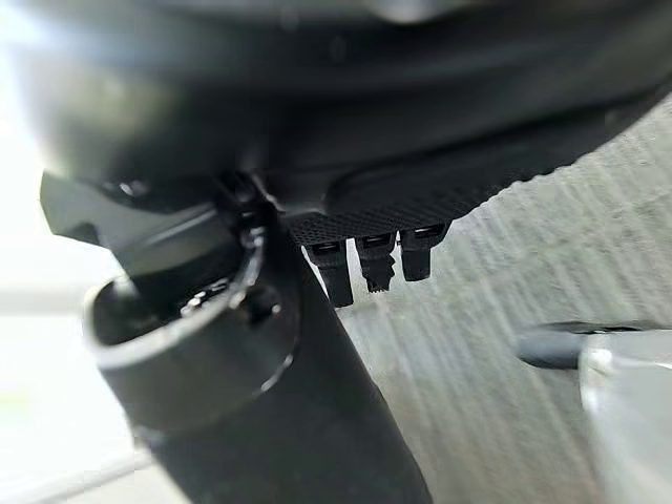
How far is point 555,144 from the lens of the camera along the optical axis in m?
0.063

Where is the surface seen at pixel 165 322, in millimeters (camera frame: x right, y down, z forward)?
(-32, 11, 59)

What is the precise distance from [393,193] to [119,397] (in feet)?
0.212

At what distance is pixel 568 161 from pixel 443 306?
581 millimetres

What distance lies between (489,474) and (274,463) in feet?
2.212

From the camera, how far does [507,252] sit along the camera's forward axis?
55.7 cm

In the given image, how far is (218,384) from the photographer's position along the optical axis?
54 mm

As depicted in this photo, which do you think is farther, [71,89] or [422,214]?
[422,214]

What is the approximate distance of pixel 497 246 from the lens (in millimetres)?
567

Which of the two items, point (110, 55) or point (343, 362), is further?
point (343, 362)

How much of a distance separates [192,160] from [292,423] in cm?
5.0

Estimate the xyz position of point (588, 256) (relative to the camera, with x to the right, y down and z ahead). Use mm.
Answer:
(398, -11, 499)

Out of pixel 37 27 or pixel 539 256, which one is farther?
pixel 539 256

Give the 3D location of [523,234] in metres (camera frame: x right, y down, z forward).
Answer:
(0.322, -0.050, 0.545)

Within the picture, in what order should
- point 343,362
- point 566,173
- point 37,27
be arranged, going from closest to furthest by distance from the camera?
point 37,27
point 343,362
point 566,173

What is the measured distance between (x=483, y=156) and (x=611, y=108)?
0.075 ft

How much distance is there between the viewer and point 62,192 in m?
0.051

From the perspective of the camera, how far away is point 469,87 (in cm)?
4.9

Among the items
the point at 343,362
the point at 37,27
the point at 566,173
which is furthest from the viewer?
the point at 566,173

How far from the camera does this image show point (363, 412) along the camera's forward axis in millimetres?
74

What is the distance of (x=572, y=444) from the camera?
1.658ft

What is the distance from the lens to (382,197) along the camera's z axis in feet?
0.231
